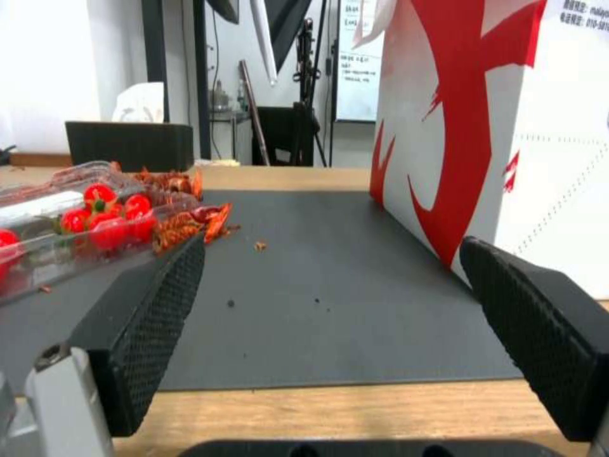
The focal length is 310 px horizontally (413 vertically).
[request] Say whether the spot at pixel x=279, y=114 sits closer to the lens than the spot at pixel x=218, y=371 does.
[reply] No
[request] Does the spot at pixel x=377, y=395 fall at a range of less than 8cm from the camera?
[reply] No
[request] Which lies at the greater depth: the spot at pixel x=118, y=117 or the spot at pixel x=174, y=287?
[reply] The spot at pixel x=118, y=117
